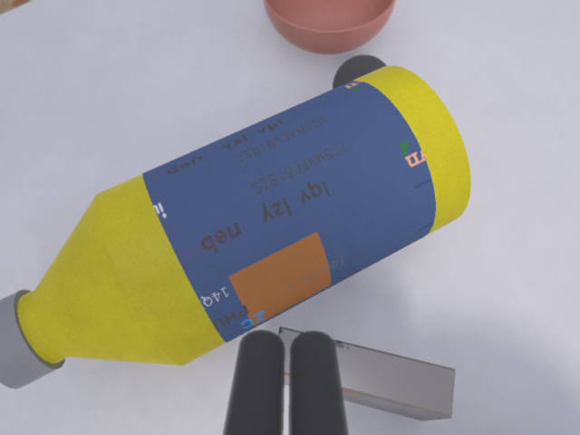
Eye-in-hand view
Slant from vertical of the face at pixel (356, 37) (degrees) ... 7
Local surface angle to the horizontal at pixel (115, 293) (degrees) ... 42
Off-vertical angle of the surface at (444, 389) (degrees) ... 90
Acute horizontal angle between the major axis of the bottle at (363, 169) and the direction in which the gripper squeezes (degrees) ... 29
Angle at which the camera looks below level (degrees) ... 64
